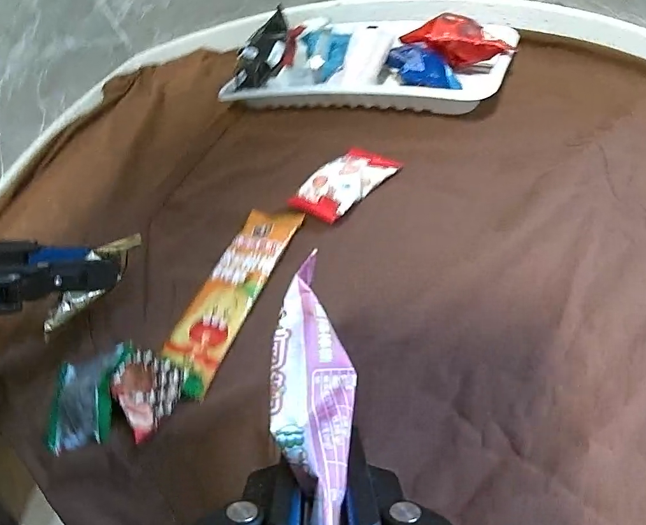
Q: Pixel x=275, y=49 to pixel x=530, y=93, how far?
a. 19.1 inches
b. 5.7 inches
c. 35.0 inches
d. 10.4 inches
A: d.
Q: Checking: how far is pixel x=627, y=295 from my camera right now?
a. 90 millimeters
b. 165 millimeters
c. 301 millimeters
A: b.
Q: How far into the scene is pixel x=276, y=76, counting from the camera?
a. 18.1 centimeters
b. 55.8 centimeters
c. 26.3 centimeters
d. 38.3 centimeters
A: d.
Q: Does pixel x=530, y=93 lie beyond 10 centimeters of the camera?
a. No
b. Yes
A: b.
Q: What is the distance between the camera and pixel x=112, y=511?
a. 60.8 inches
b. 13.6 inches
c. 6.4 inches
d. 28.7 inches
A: c.
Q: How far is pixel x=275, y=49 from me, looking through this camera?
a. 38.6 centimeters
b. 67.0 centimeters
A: a.
